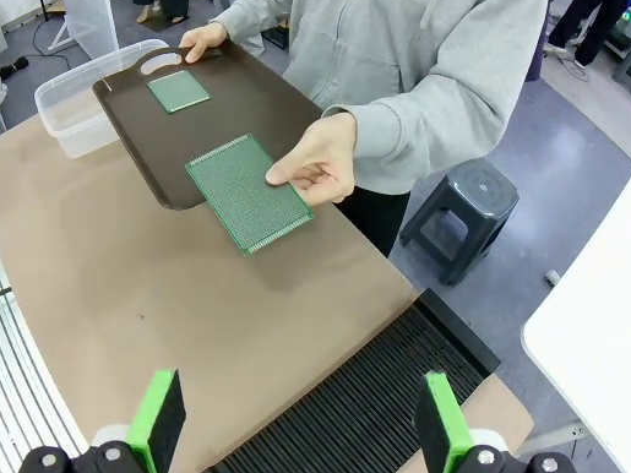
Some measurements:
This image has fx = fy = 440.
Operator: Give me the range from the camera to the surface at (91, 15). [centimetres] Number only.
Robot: 181.0
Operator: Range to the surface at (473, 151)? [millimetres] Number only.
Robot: 615
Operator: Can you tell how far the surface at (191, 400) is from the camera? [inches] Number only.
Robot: 24.1
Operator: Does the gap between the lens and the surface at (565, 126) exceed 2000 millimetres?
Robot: yes
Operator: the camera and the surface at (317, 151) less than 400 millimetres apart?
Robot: no
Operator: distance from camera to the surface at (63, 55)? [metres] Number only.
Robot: 2.234
